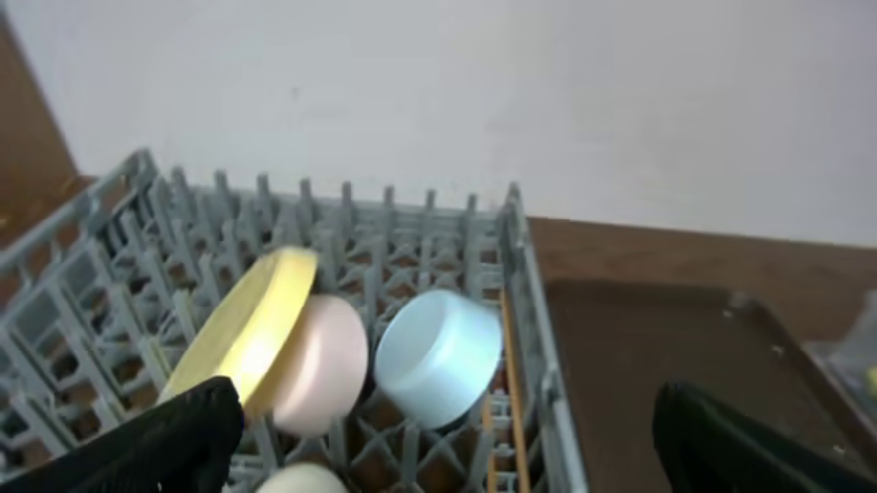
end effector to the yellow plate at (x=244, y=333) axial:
156 mm
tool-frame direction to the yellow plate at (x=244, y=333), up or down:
Down
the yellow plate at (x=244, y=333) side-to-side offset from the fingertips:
Left: 124 mm
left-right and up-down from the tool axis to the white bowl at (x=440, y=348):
Left: 1 mm and down: 146 mm
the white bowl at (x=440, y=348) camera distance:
339 mm
